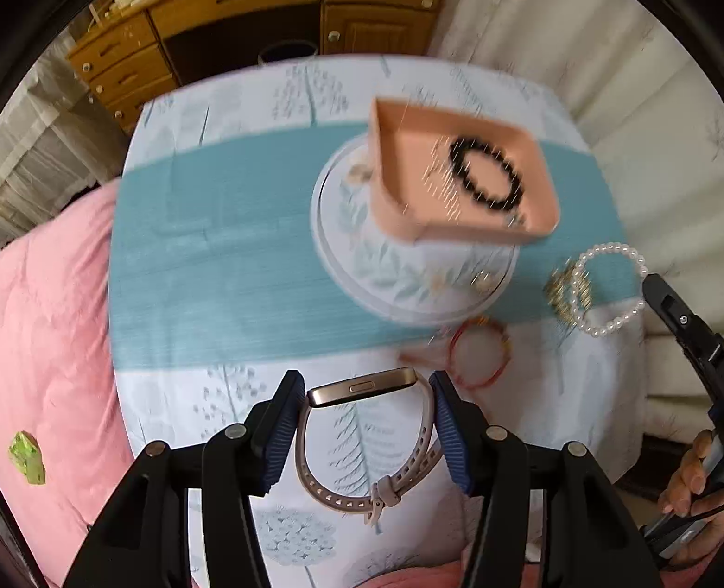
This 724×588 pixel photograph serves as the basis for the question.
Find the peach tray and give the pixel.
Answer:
[392,196]

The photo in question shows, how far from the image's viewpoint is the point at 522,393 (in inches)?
9.11

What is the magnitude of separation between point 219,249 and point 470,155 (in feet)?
0.879

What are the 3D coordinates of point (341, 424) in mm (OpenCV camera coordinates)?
(-16, 106, 215)

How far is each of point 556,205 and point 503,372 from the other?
16.8 centimetres

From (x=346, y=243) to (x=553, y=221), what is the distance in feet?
0.644

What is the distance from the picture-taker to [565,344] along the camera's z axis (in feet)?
0.801

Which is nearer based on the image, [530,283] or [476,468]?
[476,468]

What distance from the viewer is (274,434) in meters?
0.078

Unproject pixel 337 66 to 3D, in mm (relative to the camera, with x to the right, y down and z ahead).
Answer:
(-31, -291, 279)

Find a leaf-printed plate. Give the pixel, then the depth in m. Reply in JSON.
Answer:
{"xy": [364, 270], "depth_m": 0.237}

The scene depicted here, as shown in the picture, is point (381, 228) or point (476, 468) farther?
point (381, 228)

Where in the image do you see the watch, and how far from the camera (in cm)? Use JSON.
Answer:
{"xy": [364, 437], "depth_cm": 21.4}

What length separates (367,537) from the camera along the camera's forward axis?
0.197m

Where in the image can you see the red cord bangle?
(480, 353)

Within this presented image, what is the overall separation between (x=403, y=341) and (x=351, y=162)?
172 mm

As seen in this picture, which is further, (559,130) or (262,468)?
(559,130)

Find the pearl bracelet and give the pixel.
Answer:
(607, 288)

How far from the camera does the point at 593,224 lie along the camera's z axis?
0.277 metres

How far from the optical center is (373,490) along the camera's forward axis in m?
0.107

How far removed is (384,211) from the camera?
0.701 feet

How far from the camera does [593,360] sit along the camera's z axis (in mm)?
245
